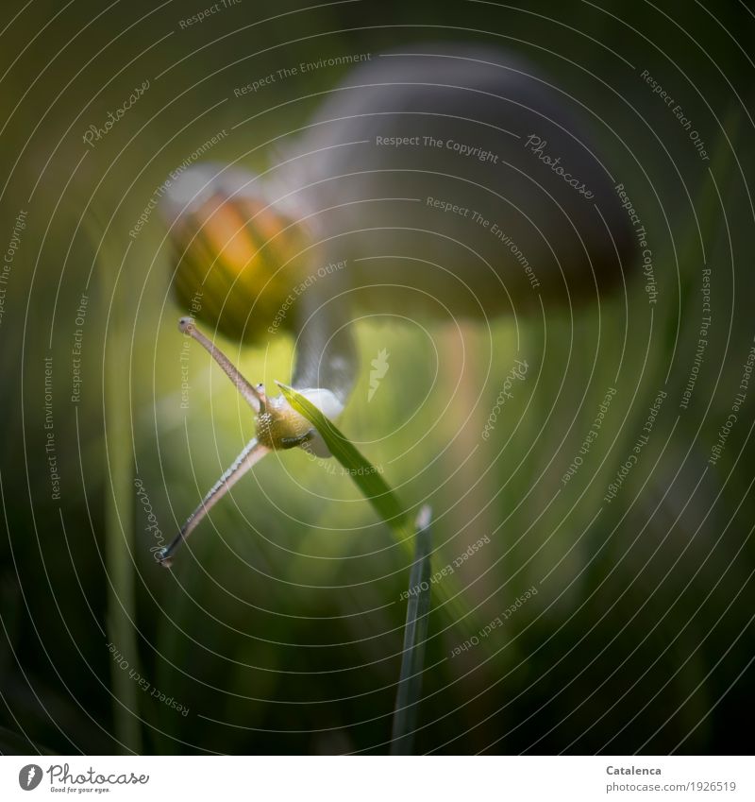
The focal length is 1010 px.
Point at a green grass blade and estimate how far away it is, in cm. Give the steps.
Location: (413, 642)
Opposite edges: (402, 754), (427, 506)
Span in pixels = sqrt((427 - 402)^2 + (754 - 506)^2) = 249 px
Physical span ≈ 2.0 cm
Distance = focal length * physical span / span in pixels = 1010 * 2.0 / 249 = 8.1 cm
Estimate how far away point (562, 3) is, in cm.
7.9
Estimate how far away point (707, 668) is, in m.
0.082
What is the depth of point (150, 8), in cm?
7.9
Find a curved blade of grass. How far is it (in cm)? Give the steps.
Location: (376, 495)
Opposite edges: (279, 382), (478, 627)
Span in pixels = sqrt((478 - 279)^2 + (627 - 382)^2) = 316 px
Physical span ≈ 2.5 cm
Distance = focal length * physical span / span in pixels = 1010 * 2.5 / 316 = 8.0 cm
